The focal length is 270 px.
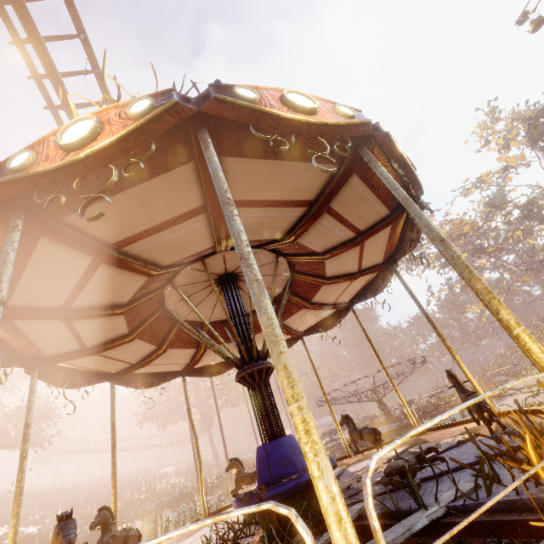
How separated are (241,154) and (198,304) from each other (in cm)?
405

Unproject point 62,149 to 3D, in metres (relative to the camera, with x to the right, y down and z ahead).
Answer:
(-1.75, -1.03, 2.28)

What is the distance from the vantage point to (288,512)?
1.06 meters

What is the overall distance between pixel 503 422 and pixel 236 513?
5177 mm

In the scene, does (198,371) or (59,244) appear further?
(198,371)

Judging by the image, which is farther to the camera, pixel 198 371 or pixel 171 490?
pixel 171 490

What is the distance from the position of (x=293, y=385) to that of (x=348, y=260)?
14.8 feet

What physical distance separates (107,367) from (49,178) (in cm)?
501

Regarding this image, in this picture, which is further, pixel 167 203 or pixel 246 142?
pixel 167 203

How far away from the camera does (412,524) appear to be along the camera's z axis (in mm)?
2326

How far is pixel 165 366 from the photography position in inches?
276

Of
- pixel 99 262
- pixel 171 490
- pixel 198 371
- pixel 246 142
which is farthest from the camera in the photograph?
pixel 171 490

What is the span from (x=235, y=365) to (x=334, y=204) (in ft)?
10.6

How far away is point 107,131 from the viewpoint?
2.29m

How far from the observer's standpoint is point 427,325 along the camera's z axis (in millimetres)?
78438

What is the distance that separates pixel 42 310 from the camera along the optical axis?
3750 mm

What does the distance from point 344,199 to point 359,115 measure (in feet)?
3.75

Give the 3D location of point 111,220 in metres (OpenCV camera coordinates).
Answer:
(-1.76, -0.56, 2.99)

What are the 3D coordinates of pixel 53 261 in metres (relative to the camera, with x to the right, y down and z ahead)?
(-2.55, -0.12, 3.19)

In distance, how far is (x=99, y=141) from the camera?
2240mm

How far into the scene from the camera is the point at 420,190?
13.8 feet

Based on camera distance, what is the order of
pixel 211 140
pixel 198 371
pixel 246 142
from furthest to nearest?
pixel 198 371 → pixel 246 142 → pixel 211 140

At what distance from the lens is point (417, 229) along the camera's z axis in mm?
5098
